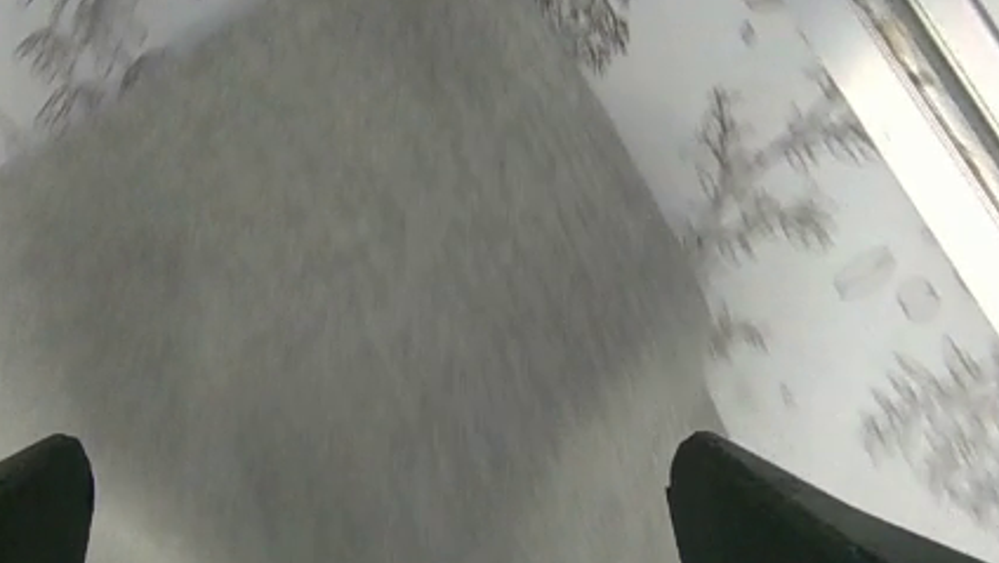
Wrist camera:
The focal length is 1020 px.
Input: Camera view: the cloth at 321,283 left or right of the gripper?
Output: left
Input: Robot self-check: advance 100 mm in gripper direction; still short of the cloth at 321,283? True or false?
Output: False
